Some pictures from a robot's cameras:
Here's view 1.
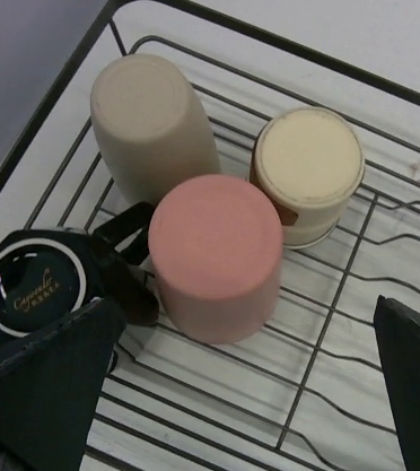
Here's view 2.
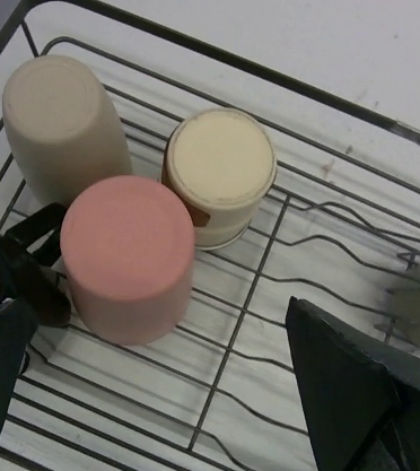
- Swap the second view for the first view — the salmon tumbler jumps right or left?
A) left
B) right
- B) right
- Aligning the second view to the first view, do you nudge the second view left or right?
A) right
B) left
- A) right
